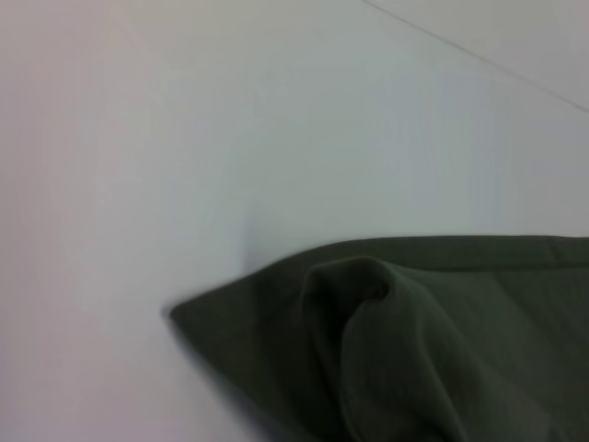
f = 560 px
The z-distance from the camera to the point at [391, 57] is 354 millimeters.
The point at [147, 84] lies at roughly 247 millimeters from the camera.
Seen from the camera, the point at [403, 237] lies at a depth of 288 millimeters.
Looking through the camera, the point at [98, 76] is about 235 millimeters away.
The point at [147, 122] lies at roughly 237 millimeters from the camera.
